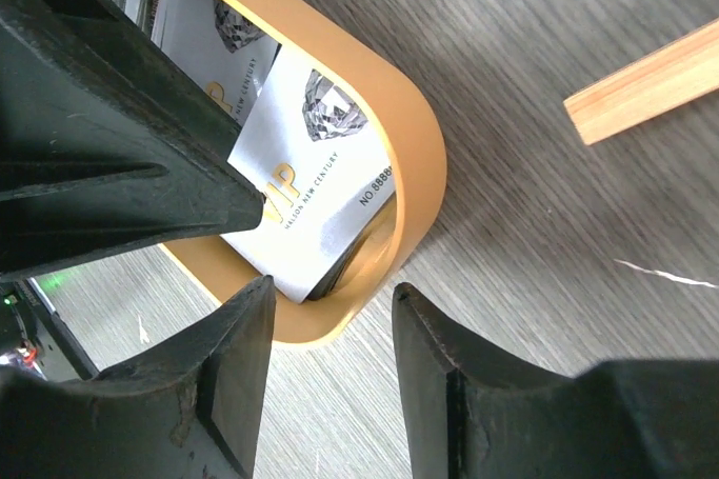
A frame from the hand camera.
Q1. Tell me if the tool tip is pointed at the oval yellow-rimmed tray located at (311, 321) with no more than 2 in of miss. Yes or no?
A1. yes

